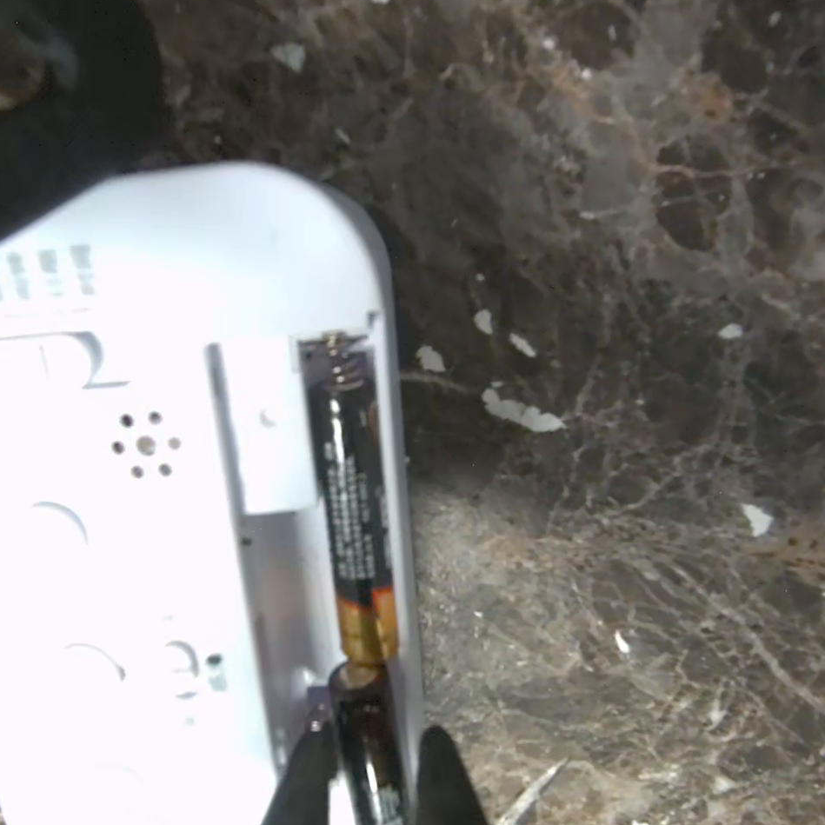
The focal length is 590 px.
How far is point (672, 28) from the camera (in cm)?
10.5
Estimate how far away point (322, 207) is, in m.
0.073
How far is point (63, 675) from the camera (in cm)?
9.3
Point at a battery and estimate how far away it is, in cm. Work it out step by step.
Location: (358, 485)
Edge pixels: (333, 334), (375, 664)
Apparent size = √((375 - 333)² + (664 - 334)²) = 333 px
Actual size ≈ 4.8 cm
Depth = focal length × actual size / apparent size = 590 × 4.8 / 333 = 8.5 cm
